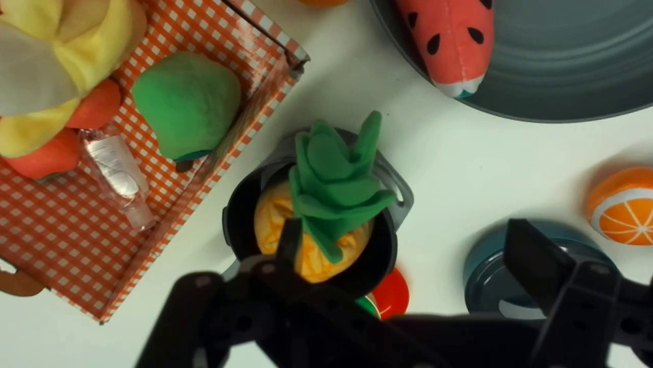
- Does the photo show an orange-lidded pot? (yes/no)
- no
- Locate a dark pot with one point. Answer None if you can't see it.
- (382, 260)
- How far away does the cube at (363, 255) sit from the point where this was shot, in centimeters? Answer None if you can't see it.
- None
